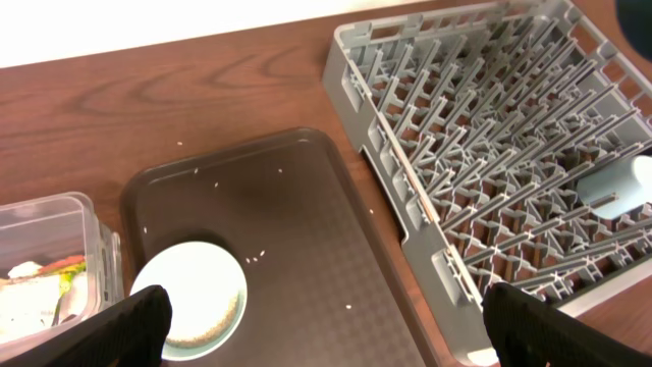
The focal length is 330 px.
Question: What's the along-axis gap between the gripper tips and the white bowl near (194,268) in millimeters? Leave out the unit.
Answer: 228

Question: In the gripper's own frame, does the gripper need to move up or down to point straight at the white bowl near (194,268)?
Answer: down

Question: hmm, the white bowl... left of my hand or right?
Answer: left

